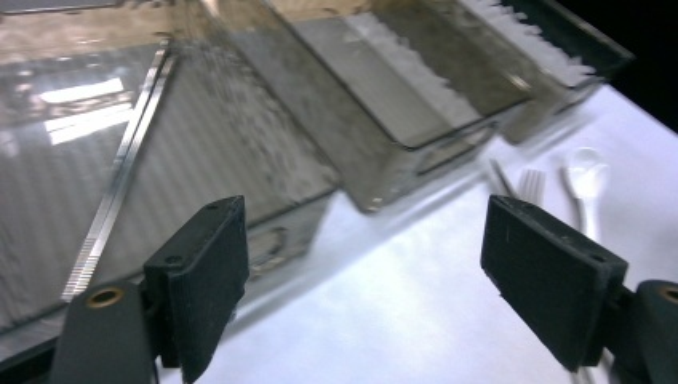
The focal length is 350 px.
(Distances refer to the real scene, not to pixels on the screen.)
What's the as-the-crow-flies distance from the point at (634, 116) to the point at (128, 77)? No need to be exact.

Roughly 60 cm.

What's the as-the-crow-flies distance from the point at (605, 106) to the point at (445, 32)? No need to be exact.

Roughly 30 cm.

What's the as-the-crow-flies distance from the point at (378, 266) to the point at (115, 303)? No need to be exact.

Roughly 20 cm.

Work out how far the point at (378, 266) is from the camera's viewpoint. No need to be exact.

It's roughly 24 cm from the lens.

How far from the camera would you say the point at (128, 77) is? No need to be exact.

I'd say 28 cm.

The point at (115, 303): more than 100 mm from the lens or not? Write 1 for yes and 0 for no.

0

